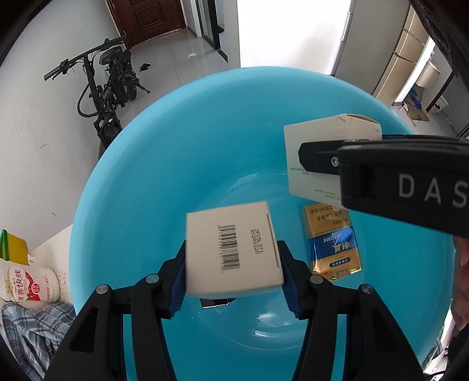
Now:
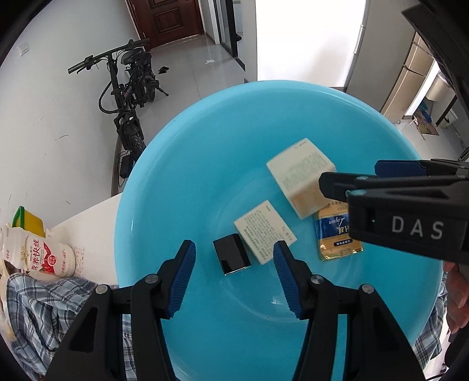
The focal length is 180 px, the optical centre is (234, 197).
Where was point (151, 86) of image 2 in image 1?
[132, 85]
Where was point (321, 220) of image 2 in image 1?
[315, 239]
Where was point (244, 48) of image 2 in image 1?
[227, 39]
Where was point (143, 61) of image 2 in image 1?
[122, 59]
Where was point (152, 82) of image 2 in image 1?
[132, 80]
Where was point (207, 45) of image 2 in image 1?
[190, 39]
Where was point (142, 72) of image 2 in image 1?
[122, 70]
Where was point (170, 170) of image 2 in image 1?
[120, 202]
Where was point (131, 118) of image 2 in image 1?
[110, 120]
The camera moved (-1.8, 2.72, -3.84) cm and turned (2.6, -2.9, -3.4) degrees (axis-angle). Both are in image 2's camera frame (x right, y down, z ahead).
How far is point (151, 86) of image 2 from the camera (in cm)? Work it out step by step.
Match in image 1: (132, 85)
Lens distortion: too large to triangulate
Depth ≈ 124.9 cm
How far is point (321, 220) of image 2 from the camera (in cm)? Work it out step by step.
Match in image 1: (315, 239)
Lens distortion: too large to triangulate
Depth ≈ 20.1 cm
